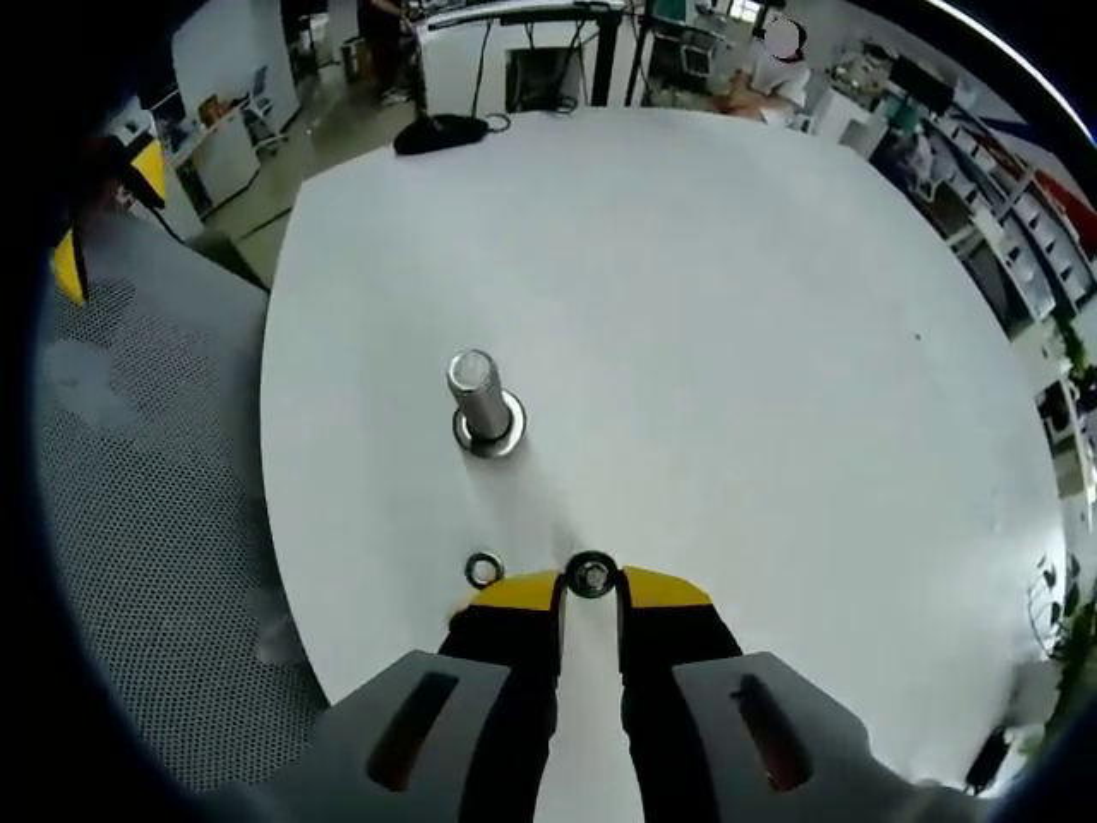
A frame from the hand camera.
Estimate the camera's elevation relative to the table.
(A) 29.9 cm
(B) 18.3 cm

(B)

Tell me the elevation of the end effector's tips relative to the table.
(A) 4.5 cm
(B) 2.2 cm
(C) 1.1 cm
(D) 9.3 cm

(A)

